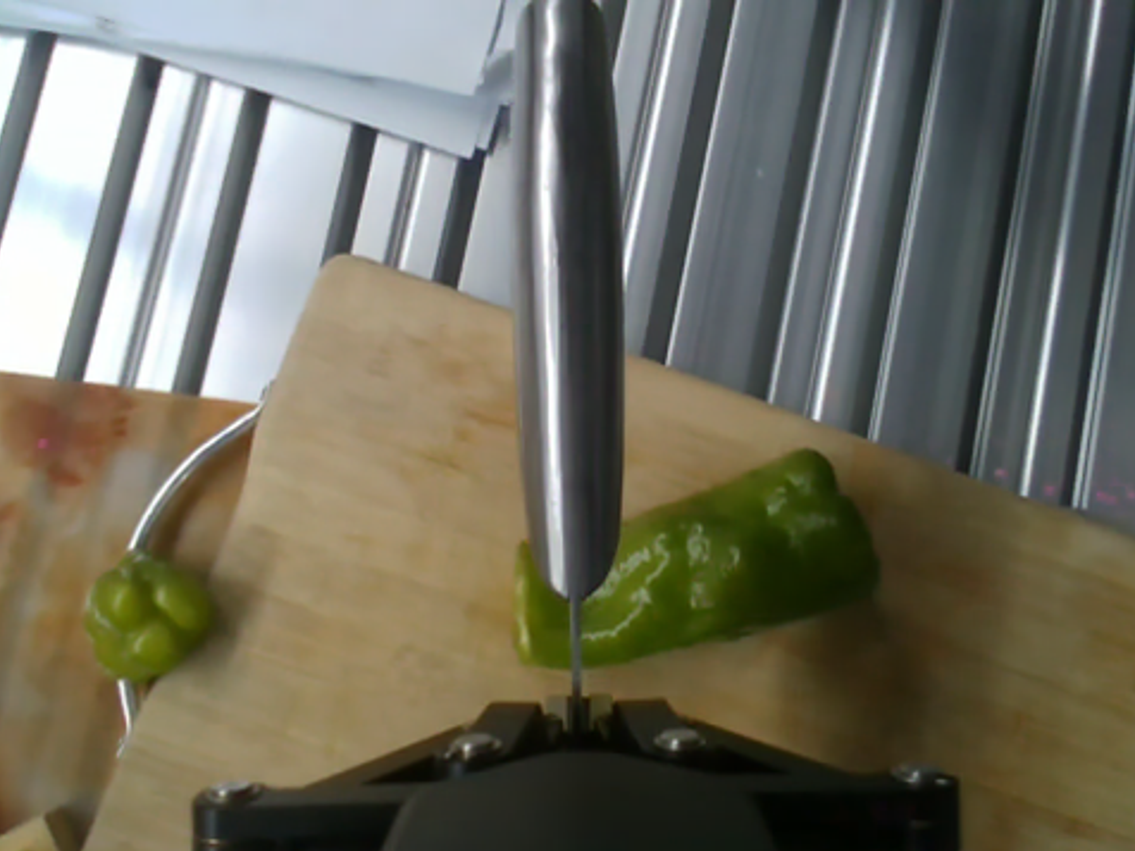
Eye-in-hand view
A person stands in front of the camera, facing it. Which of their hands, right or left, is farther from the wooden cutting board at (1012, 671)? Right
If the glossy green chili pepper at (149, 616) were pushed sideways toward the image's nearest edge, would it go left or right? Left
